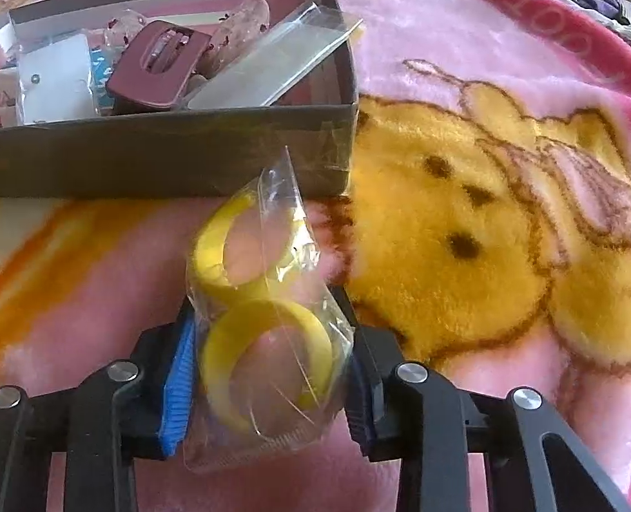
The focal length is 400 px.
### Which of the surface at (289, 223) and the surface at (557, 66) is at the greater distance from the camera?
surface at (557, 66)

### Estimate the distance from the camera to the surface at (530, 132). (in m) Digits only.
0.190

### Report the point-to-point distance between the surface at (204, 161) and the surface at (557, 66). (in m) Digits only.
0.282

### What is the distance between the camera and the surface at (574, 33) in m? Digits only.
0.266

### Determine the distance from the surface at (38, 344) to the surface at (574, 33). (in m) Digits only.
0.440

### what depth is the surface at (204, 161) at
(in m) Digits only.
0.133

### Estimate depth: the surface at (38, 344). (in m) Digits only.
0.112

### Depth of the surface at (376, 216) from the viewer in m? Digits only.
0.148

